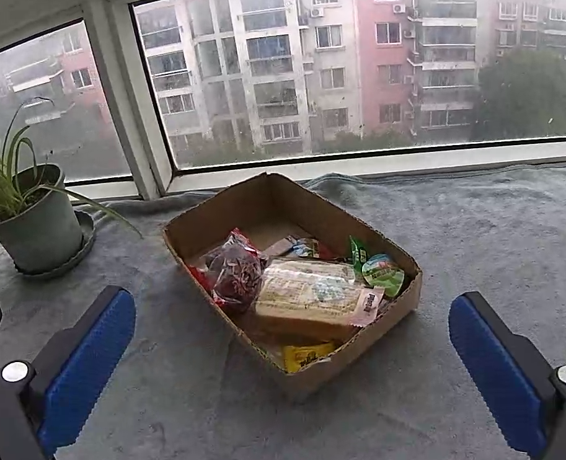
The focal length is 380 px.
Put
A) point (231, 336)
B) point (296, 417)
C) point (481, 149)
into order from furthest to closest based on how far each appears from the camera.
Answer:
1. point (481, 149)
2. point (231, 336)
3. point (296, 417)

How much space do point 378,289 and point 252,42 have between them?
0.358m

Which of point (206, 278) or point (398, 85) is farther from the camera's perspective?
point (398, 85)

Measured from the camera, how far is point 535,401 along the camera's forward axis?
0.064m

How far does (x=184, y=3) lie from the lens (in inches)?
17.11

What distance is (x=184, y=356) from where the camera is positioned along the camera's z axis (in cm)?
37.1

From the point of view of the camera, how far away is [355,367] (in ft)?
1.116

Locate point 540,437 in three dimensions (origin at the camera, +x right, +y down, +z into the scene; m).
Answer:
(0.054, 0.047, 0.060)

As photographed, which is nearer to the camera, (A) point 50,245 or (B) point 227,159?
(A) point 50,245

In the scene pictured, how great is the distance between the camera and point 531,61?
0.456 metres

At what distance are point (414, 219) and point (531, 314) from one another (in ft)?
0.665

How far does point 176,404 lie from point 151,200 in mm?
338

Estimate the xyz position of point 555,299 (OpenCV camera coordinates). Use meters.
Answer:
(0.300, 0.087, 0.343)

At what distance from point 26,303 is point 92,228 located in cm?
16.3

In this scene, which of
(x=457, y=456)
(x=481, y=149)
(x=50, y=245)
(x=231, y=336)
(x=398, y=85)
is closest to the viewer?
(x=457, y=456)

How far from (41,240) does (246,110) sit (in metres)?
0.350

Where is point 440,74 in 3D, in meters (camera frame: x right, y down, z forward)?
(0.230, -0.221, 0.488)

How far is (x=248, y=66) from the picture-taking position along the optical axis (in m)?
0.496

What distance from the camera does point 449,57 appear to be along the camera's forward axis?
471 mm

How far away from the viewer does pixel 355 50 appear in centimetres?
47.5

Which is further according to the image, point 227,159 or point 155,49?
point 227,159

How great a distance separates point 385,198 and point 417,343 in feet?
0.786

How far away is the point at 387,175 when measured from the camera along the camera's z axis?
55.1 cm
